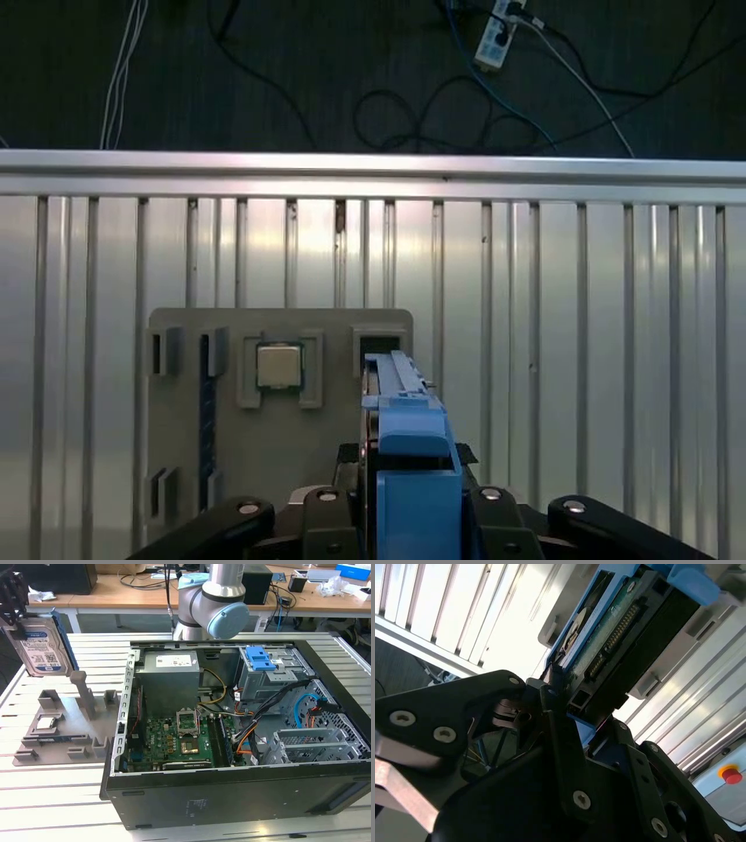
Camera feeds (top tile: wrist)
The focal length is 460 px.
The z-distance from the camera to the point at x=664, y=135 is one hundred twenty-five centimetres.
Going straight from the disk @ x=403, y=407 to the tray @ x=187, y=432 covers twenty-eight centimetres.
The picture puts the tray @ x=187, y=432 at a depth of thirty-six centimetres.
The disk @ x=403, y=407 appears at a camera distance of fourteen centimetres.
The difference in camera distance, the point at x=248, y=87 minus the point at x=448, y=272, is eighty-four centimetres.
